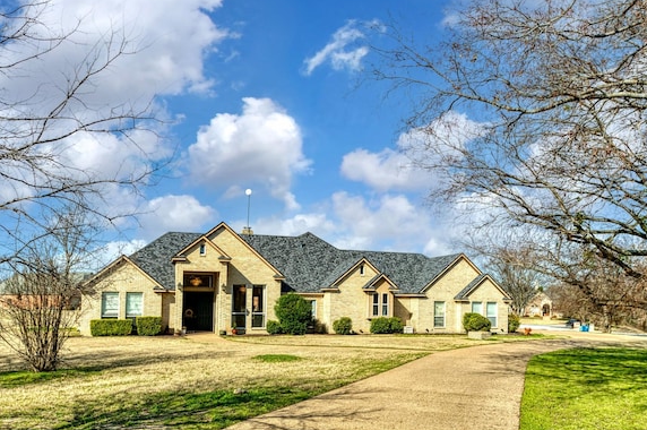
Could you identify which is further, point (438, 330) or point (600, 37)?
point (438, 330)

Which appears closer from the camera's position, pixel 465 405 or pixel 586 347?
pixel 465 405

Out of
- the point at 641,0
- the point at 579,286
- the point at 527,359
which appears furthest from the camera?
the point at 527,359

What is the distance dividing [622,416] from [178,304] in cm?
2525

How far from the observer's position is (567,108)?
24.9ft

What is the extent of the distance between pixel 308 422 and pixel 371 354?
1201 centimetres

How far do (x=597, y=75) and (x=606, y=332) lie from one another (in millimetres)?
46020

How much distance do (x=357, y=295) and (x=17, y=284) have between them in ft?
98.8

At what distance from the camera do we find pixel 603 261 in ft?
31.2

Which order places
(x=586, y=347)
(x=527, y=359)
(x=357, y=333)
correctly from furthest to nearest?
(x=357, y=333) > (x=586, y=347) > (x=527, y=359)

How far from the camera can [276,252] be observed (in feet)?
130

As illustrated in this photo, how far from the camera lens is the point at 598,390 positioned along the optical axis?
13.8 metres

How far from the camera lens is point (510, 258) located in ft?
33.7

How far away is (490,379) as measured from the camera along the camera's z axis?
590 inches

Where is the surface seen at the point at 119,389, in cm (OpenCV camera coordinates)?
(-451, 386, 1293)

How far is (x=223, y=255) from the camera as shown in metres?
32.9

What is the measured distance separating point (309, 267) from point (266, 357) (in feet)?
63.4

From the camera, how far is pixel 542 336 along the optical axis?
120 feet

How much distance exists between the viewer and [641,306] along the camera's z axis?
350 inches

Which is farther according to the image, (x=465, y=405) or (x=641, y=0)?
(x=465, y=405)

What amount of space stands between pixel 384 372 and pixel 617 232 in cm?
800

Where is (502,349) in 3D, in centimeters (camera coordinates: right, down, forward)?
(764, 571, 2490)

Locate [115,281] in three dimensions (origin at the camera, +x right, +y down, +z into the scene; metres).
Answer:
(-11.02, 3.52, 31.09)
